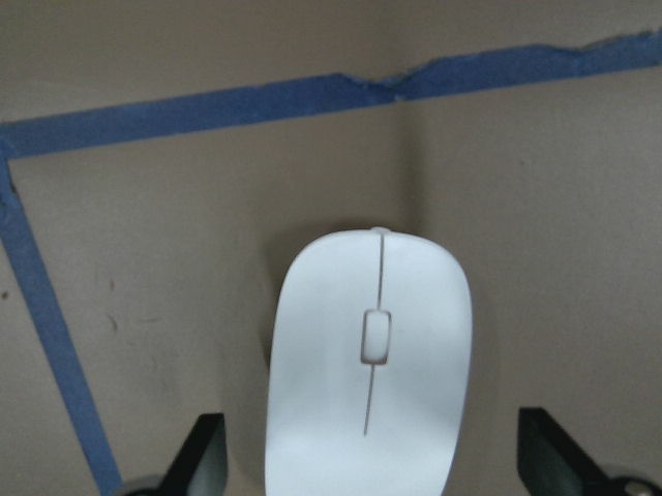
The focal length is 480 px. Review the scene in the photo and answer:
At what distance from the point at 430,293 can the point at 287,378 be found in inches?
1.88

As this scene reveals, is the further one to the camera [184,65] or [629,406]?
[629,406]

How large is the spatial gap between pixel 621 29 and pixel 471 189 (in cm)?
5.7

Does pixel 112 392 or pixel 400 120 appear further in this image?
pixel 112 392

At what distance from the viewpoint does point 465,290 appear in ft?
0.452

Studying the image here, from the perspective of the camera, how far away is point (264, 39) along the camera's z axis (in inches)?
5.01

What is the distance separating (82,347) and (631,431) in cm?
19.4

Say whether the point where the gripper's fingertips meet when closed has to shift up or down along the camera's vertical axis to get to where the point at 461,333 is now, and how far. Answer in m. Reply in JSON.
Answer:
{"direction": "up", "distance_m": 0.033}

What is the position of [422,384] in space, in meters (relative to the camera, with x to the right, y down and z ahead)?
(0.026, 0.040, 0.141)

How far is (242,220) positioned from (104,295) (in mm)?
51

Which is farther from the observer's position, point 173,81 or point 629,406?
point 629,406

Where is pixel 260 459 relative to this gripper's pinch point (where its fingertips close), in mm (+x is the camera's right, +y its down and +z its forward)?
(-38, 19, 14)

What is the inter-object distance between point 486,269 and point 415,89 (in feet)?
0.194

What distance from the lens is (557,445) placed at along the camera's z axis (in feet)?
0.394

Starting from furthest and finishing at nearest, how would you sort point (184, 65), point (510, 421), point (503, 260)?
point (510, 421) > point (503, 260) > point (184, 65)

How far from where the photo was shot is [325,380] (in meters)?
0.139

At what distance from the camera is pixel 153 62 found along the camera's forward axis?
0.129 meters

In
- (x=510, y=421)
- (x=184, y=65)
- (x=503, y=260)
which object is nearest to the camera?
(x=184, y=65)

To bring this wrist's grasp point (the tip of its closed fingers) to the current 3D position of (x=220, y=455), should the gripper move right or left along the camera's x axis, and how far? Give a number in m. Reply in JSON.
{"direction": "left", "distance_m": 0.044}

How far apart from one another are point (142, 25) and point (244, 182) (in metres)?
0.048

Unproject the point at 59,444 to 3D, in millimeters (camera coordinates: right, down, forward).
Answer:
(-98, 70, 171)

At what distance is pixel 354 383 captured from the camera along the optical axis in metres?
0.139

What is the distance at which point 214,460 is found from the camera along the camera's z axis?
0.133m

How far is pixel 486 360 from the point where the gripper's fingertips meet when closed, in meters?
0.044

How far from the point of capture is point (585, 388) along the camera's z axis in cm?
16.6

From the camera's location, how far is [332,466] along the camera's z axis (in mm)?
148

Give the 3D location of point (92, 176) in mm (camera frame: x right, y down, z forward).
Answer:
(-69, -21, 138)
